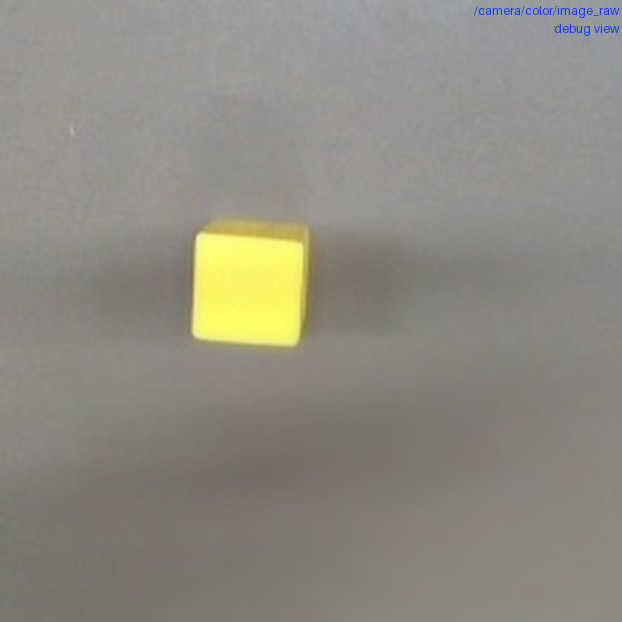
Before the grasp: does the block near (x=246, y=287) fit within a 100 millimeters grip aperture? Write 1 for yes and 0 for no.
1
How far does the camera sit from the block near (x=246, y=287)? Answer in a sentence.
I'd say 479 millimeters.
